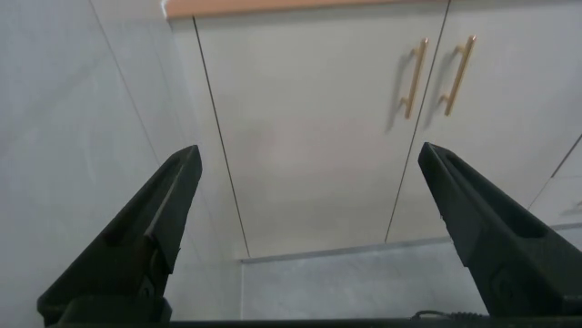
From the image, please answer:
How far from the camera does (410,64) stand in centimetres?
49.7

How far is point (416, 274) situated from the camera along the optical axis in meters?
0.897

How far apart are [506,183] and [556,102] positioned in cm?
22.3

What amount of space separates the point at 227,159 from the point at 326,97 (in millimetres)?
238

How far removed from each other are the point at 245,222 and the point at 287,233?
0.124 meters

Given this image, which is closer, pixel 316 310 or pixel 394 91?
pixel 394 91

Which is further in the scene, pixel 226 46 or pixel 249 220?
pixel 249 220

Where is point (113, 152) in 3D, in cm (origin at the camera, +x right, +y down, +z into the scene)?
(-14.4, -1.2, 23.9)

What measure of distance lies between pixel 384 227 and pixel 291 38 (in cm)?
59.9

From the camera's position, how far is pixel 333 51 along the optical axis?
1.524 feet

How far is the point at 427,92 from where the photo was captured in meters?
0.538

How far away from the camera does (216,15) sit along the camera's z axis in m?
0.413

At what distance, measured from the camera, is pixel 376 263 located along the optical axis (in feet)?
3.034

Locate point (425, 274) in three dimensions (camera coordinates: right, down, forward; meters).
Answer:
(0.410, 0.326, 0.896)

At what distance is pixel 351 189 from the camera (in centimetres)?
70.2

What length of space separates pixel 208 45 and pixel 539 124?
0.686 m

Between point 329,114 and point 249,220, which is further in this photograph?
point 249,220

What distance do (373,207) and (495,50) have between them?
1.393 feet

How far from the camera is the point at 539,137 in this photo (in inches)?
25.47

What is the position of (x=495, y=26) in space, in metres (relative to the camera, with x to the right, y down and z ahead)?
(0.333, -0.229, 0.475)

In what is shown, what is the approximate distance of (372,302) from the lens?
85.0cm
